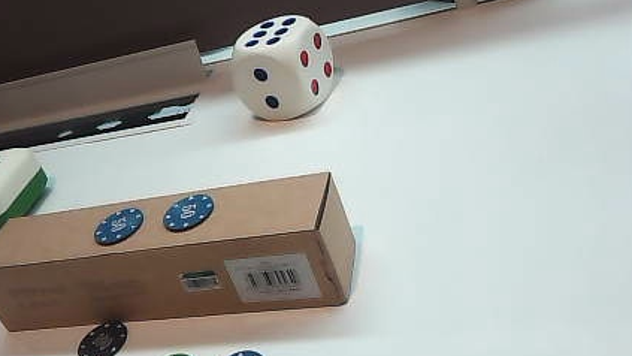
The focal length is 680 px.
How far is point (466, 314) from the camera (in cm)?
42.2
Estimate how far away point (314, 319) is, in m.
0.46
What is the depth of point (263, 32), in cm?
70.3
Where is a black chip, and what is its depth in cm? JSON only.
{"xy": [100, 343], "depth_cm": 51.1}
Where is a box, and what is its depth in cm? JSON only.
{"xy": [166, 259], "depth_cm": 47.5}
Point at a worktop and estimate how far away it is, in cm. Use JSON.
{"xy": [571, 265], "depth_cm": 42.6}
